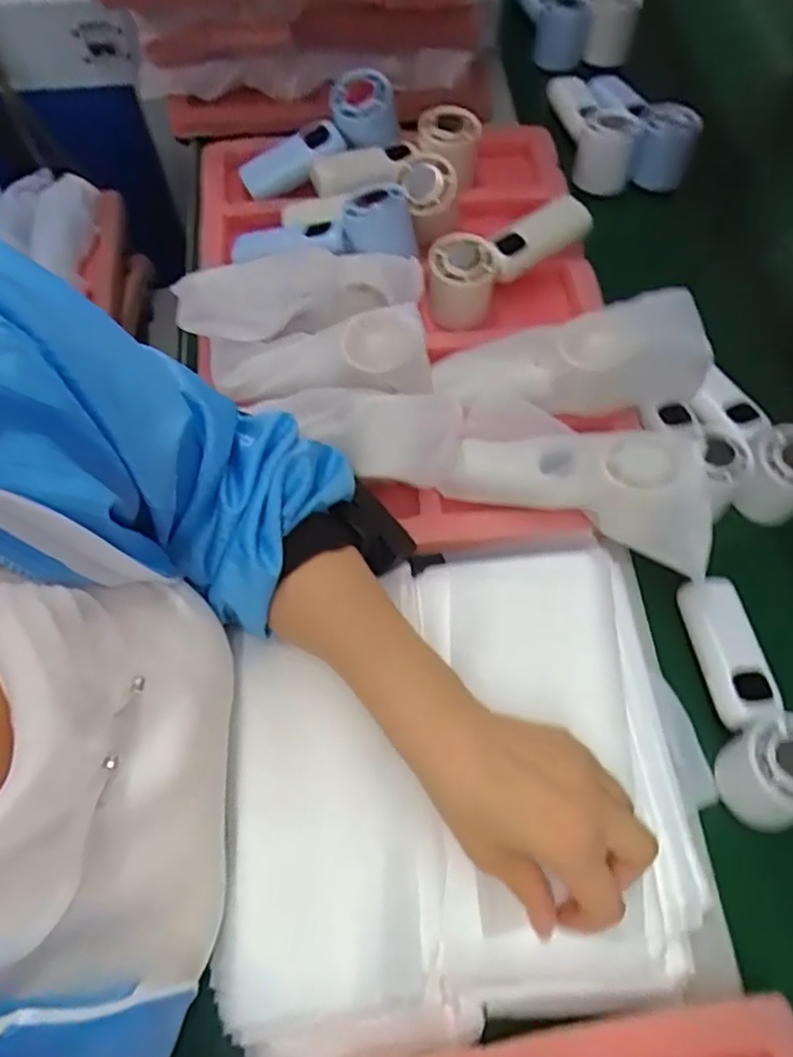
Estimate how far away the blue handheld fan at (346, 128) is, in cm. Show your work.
Endpoints: (239, 169), (395, 97)
Actual span: about 15.7 cm
Apparent span = sqrt((395 - 239)^2 + (169 - 97)^2) = 172 px
Focal length: about 650 px
Depth = focal length * actual span / apparent span = 650 * 15.7 / 172 = 59.3 cm
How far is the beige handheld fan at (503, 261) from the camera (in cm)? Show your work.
Endpoints: (430, 315), (574, 196)
Actual span: about 15.8 cm
Apparent span = sqrt((574 - 430)^2 + (315 - 196)^2) = 187 px
Depth = focal length * actual span / apparent span = 650 * 15.8 / 187 = 54.9 cm
